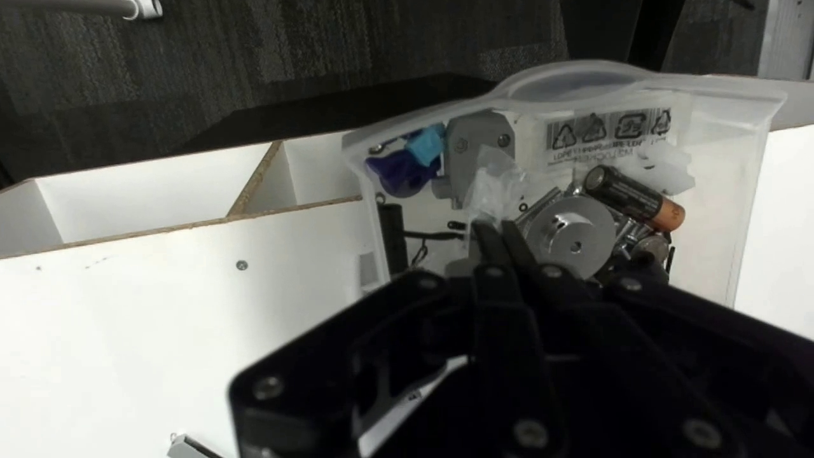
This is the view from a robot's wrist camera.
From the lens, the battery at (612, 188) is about eight inches away.
